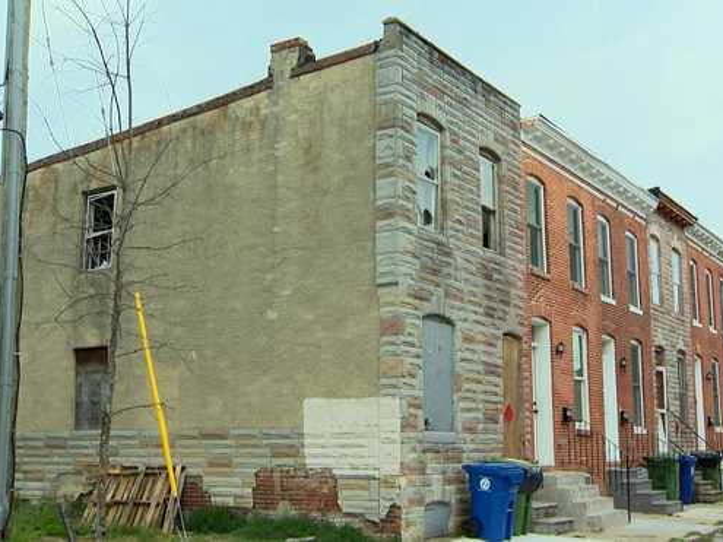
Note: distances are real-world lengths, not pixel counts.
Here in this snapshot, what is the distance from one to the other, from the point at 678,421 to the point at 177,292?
1471 centimetres

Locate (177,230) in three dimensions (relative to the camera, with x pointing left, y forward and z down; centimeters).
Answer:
(308, 1652, -68)

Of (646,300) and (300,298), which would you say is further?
(646,300)

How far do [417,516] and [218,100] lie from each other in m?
7.52

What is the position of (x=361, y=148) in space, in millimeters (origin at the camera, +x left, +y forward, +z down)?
(-1, 14378, -1792)

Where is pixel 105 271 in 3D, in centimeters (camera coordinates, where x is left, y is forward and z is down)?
(455, 1762, 0)

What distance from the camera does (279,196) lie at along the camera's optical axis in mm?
15203

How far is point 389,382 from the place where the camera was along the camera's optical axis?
44.1ft

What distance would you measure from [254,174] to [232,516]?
5.25m

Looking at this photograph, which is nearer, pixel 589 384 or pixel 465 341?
pixel 465 341

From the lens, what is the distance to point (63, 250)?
60.2 ft

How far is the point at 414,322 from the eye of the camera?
1384cm

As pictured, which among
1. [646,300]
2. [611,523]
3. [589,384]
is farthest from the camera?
[646,300]

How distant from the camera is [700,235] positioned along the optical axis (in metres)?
29.0

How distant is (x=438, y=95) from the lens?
15274 mm

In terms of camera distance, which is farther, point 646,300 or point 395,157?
point 646,300

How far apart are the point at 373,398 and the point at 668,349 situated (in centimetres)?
1419

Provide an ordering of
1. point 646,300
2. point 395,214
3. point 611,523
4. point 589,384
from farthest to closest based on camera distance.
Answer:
1. point 646,300
2. point 589,384
3. point 611,523
4. point 395,214

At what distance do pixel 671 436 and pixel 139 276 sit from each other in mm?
14684

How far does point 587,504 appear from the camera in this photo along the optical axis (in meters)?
16.2

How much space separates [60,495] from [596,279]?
1169cm

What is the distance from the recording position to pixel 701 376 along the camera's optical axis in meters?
28.2

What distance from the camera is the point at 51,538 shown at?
1311 centimetres
